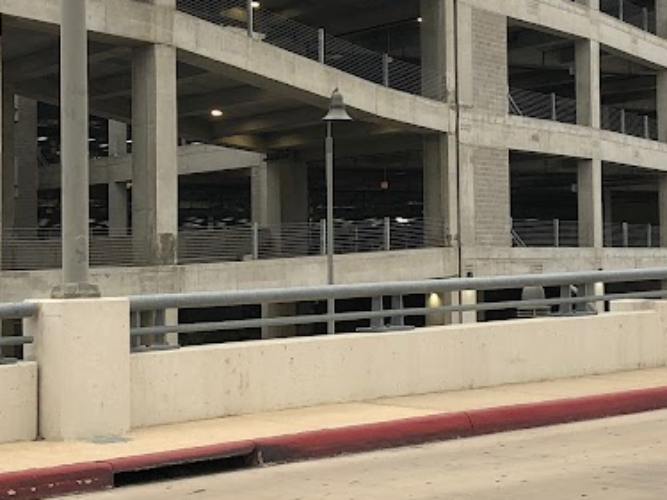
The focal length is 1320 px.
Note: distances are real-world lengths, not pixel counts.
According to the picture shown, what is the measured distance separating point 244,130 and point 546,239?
1204 centimetres

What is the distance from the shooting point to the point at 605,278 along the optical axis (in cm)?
1692

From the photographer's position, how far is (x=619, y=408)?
14.7 meters

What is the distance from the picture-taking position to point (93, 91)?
45.2 meters

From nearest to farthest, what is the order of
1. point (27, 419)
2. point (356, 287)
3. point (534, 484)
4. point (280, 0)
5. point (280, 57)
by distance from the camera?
point (534, 484)
point (27, 419)
point (356, 287)
point (280, 57)
point (280, 0)

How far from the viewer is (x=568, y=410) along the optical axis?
1428 cm

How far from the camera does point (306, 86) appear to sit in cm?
3853

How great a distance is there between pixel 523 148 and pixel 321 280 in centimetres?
1065

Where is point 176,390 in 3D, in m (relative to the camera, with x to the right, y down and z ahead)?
(-1.54, 1.38, 13.27)

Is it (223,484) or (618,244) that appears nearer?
(223,484)

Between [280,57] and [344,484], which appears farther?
[280,57]

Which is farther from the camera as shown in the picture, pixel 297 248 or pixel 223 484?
pixel 297 248

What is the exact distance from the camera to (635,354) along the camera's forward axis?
17.9 m

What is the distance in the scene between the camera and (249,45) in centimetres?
3709

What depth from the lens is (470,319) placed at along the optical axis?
43.4m

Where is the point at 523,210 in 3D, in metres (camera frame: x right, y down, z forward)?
(10.44, -2.14, 72.15)

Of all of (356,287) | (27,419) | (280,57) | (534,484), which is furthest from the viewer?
(280,57)

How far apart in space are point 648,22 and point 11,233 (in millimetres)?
34141

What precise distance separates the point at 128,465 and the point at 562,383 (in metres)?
6.93

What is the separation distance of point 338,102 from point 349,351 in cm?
1564

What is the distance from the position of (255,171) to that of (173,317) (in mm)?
17841

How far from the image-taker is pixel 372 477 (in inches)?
432

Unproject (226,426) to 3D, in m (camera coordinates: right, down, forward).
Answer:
(-1.03, 1.70, 13.00)
